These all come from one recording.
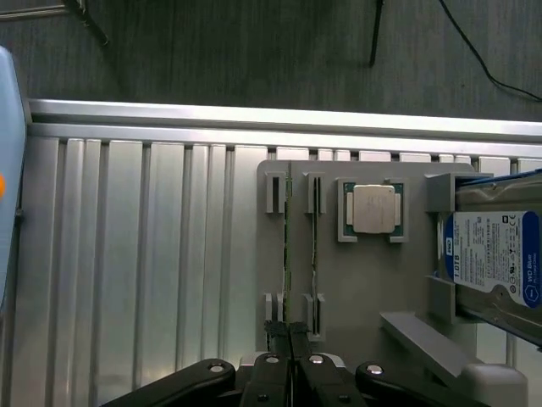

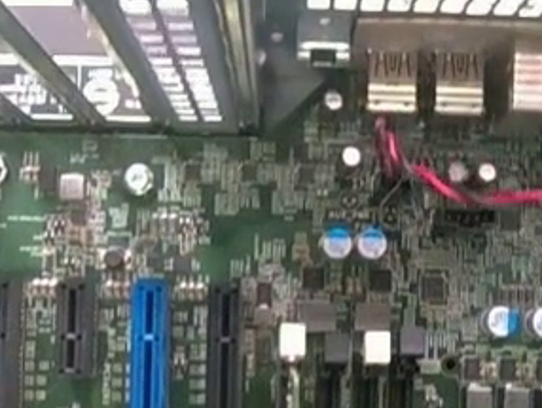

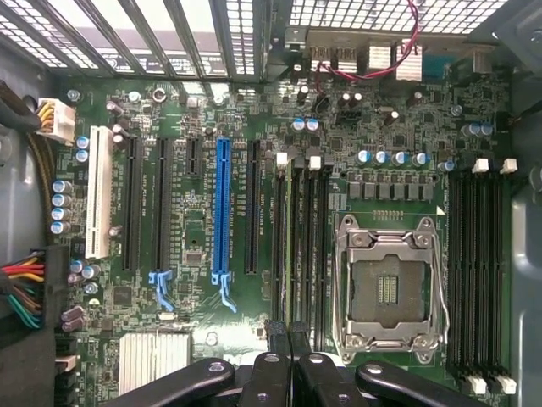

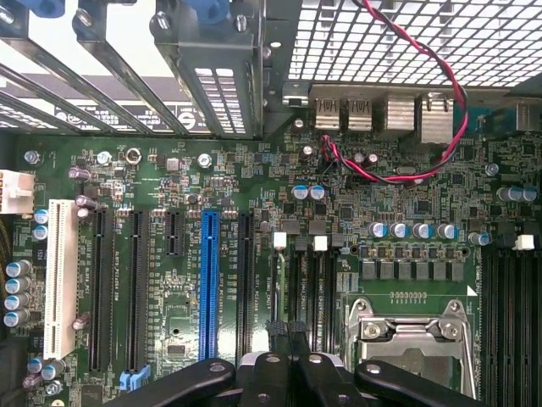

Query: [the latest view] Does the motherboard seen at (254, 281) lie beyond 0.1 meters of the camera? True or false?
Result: True
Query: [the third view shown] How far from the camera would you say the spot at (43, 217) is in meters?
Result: The spot at (43, 217) has a depth from the camera of 0.225 meters.
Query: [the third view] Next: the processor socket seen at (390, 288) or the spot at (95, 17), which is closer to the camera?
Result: Weighing the processor socket seen at (390, 288) against the spot at (95, 17) for camera distance, the nearer is the spot at (95, 17).
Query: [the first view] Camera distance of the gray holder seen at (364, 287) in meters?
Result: The distance from the camera to the gray holder seen at (364, 287) is 0.309 meters.
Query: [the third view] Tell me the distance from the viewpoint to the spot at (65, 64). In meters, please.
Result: Seen from the camera, the spot at (65, 64) lies at a depth of 0.213 meters.
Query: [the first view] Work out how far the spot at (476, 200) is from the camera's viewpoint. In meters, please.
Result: Seen from the camera, the spot at (476, 200) lies at a depth of 0.252 meters.
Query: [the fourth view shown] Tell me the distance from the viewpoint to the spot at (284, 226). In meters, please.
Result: The range from the camera to the spot at (284, 226) is 0.194 meters.
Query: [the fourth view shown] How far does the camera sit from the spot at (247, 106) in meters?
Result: The estimated depth of the spot at (247, 106) from the camera is 0.139 meters.
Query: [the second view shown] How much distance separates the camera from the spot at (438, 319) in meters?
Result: The camera sees the spot at (438, 319) at a depth of 0.208 meters.
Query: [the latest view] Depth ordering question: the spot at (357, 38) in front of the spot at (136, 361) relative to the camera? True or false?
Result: True
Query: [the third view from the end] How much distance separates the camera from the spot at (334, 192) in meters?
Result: The camera sees the spot at (334, 192) at a depth of 0.214 meters.
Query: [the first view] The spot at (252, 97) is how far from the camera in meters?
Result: The z-distance from the camera to the spot at (252, 97) is 1.157 meters.
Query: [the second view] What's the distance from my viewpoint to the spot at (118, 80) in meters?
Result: The depth of the spot at (118, 80) is 0.176 meters.
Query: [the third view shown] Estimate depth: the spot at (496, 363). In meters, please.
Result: Along the camera's viewing axis, the spot at (496, 363) is 0.232 meters out.
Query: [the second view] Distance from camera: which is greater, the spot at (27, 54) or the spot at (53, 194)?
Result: Given the spot at (27, 54) and the spot at (53, 194), the farther one from the lens is the spot at (53, 194).
